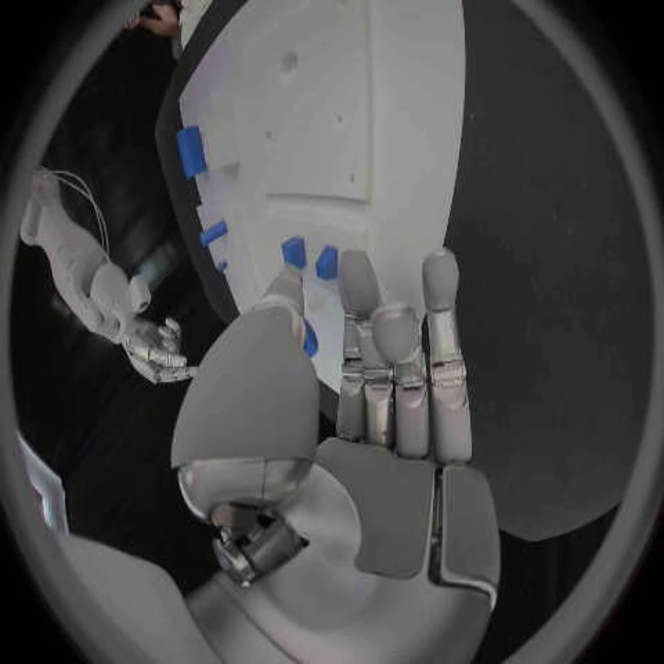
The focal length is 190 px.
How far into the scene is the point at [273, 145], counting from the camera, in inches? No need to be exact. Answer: 5 in
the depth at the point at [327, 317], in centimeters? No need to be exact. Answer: 21 cm
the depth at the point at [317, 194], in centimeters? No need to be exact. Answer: 13 cm
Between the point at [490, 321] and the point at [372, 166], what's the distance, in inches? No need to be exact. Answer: 5 in
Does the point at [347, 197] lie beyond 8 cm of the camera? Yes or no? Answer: yes
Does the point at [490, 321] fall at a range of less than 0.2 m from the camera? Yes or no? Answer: yes
